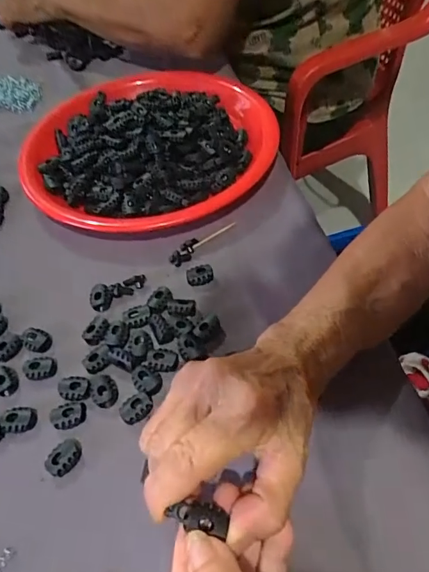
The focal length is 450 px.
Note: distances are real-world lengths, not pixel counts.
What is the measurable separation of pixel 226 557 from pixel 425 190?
27.2 centimetres

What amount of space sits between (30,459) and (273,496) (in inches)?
6.62

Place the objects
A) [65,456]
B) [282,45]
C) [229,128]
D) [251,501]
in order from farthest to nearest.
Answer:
[282,45] > [229,128] > [65,456] > [251,501]

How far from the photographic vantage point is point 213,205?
0.397 meters

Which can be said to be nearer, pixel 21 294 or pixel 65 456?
pixel 65 456

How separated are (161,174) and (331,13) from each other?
368 millimetres

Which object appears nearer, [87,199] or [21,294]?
[21,294]

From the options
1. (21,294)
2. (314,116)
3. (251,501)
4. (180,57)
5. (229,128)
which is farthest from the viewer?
(314,116)

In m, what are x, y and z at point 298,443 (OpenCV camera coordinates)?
(0.043, 0.081, 0.232)

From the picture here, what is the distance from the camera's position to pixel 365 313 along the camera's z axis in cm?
29.5

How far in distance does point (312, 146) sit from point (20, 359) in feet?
1.857

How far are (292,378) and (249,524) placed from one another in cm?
7.5

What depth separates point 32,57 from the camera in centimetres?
67.9

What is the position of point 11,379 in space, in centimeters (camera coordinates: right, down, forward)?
(-14.4, 6.7, 32.4)

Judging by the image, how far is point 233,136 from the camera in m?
0.468

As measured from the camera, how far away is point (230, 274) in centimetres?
37.4

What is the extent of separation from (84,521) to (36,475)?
0.152ft

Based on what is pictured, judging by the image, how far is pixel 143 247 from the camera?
40.1cm

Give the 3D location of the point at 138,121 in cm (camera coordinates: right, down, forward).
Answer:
(-7.6, -16.6, 45.7)

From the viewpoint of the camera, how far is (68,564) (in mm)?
254

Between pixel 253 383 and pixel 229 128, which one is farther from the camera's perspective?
pixel 229 128

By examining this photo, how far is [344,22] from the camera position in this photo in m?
0.612

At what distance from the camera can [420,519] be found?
0.262 metres
